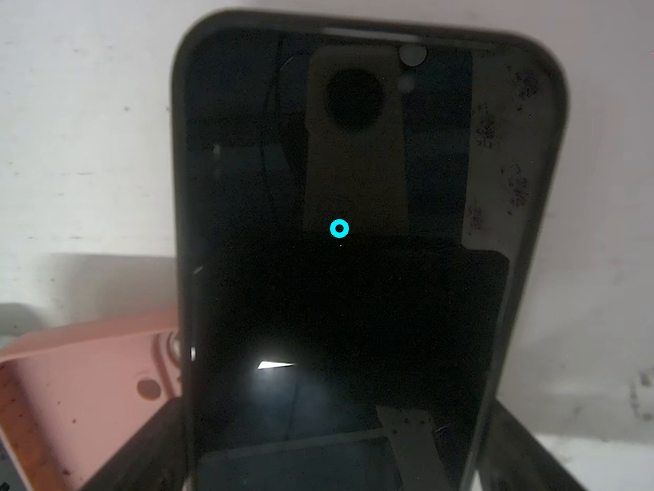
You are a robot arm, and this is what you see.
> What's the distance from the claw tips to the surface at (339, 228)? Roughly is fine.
0.05m
